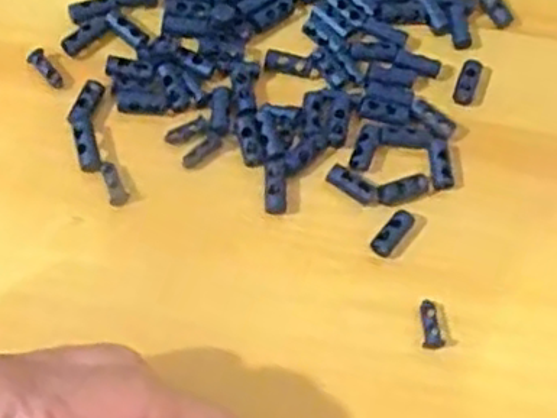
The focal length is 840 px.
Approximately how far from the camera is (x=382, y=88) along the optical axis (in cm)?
32.7

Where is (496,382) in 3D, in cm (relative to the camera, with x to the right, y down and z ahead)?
(7.3, 5.9, 29.4)

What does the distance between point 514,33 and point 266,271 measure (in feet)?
0.498

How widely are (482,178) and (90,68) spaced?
0.154m

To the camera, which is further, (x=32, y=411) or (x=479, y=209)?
(x=479, y=209)

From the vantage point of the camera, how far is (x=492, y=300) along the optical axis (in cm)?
30.8

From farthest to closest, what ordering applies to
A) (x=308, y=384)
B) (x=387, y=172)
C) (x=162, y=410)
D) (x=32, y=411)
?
1. (x=387, y=172)
2. (x=308, y=384)
3. (x=162, y=410)
4. (x=32, y=411)

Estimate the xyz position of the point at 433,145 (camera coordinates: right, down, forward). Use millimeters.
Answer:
(57, -24, 321)

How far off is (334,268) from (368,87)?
74 millimetres

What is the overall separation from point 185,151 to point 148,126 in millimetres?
17

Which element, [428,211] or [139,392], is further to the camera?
[428,211]

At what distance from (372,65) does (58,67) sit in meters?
0.121

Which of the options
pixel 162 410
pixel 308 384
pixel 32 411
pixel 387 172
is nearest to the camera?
pixel 32 411

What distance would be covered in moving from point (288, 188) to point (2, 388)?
0.455 ft

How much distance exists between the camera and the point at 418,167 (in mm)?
318

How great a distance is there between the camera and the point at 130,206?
29.3cm

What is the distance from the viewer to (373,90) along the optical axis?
32.7cm

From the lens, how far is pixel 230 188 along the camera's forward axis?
30.2 centimetres

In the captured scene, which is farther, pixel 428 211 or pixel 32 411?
pixel 428 211

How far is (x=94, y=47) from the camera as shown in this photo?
0.313 meters

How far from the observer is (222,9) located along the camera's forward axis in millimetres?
330

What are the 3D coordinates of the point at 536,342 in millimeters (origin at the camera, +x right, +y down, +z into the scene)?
(89, 46, 304)

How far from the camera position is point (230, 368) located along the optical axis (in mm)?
272
